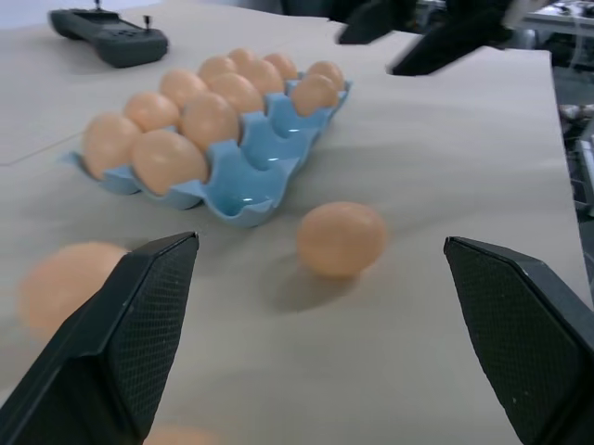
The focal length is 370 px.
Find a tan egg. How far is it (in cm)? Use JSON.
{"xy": [341, 235], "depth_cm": 18.2}
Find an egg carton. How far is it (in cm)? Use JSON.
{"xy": [252, 171], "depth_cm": 23.5}
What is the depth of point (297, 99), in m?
0.32
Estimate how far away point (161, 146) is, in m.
0.21
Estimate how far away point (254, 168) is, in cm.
25.2
